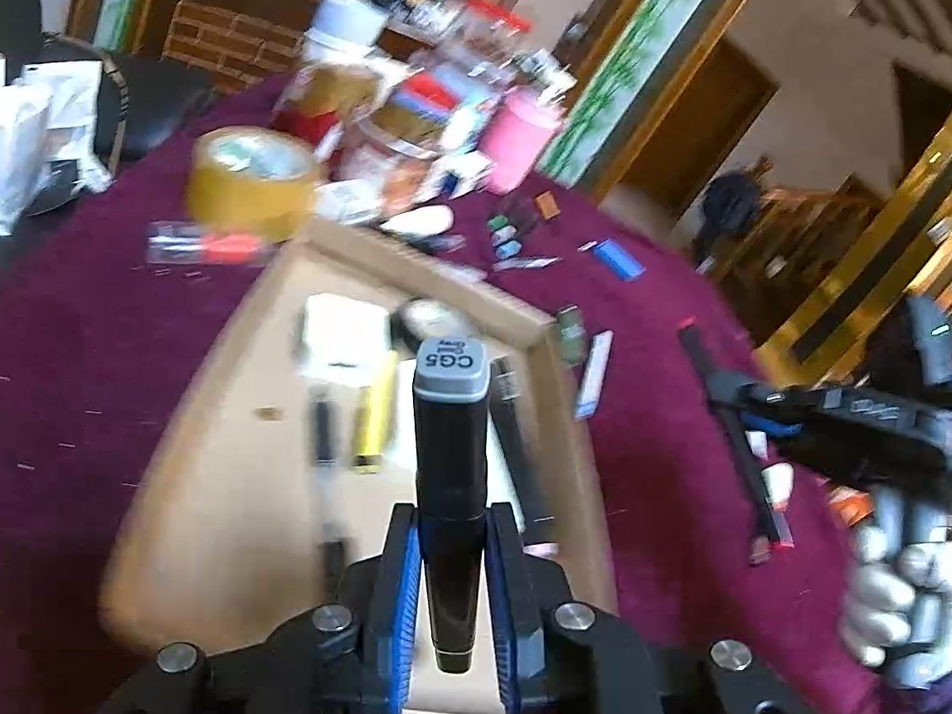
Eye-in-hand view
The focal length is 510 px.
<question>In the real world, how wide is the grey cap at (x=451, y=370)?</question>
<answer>0.6 inches</answer>
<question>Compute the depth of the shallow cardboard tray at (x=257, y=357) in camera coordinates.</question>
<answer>11.1 inches</answer>
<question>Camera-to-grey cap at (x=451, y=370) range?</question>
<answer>3.8 inches</answer>
